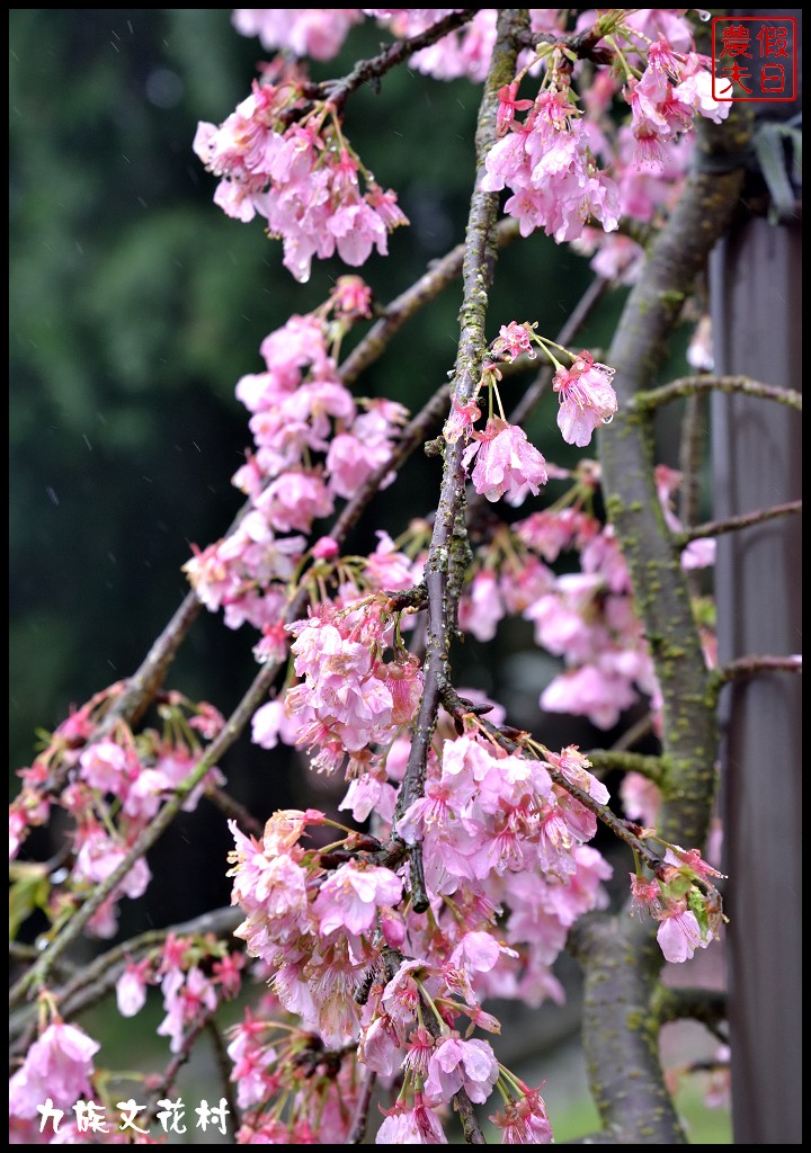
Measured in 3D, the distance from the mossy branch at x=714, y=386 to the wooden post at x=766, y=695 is 6.4 in.
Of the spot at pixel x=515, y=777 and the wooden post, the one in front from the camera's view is the spot at pixel x=515, y=777.
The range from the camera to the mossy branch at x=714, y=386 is 32.5 in.
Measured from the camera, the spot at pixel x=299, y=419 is 34.1 in away.
